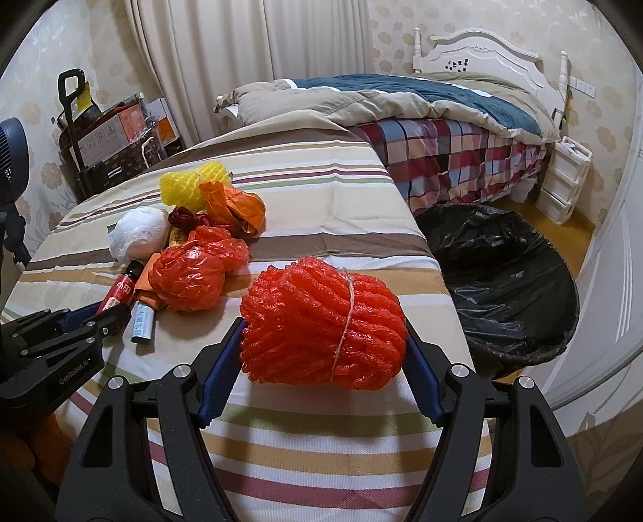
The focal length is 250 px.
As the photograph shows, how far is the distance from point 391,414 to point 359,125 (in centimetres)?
55.6

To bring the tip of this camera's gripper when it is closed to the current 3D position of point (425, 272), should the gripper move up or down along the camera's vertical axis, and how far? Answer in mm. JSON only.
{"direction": "up", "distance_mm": 27}

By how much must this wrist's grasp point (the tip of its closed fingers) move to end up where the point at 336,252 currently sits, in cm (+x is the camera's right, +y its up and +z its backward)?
(1.0, 4.1, -5.8)

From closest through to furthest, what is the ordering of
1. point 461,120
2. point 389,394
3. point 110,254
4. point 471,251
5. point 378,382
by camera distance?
point 378,382 → point 389,394 → point 110,254 → point 471,251 → point 461,120

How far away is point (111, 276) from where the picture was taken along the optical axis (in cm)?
19.5

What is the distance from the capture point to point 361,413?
106 mm

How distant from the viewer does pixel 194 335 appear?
146mm

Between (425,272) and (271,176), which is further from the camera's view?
(271,176)

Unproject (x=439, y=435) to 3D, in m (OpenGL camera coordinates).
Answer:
(0.059, -0.088, -0.091)

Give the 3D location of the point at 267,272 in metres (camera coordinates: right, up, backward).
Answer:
(-0.025, -0.006, -0.110)

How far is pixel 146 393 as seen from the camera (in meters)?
0.061

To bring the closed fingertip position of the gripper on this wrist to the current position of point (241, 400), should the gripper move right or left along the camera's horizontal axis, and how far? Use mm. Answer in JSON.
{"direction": "left", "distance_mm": 45}

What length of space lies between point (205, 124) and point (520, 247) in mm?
2094

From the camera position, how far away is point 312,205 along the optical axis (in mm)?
238

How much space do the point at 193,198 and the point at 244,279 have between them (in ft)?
0.300

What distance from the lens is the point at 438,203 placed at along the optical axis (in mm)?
745

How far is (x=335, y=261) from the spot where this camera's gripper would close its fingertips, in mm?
63

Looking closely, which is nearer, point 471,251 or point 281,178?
point 281,178

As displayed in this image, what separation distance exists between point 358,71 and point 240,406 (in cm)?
263.7

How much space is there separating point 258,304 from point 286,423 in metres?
0.066

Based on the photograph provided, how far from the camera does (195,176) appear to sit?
0.200 m

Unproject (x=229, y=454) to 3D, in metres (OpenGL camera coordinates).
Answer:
(-0.048, -0.101, -0.092)

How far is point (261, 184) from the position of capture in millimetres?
285

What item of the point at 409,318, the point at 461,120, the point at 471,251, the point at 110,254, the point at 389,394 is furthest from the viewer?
the point at 461,120

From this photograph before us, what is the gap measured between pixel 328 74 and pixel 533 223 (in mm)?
2066

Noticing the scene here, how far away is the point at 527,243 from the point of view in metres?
0.297

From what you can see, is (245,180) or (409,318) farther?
(245,180)
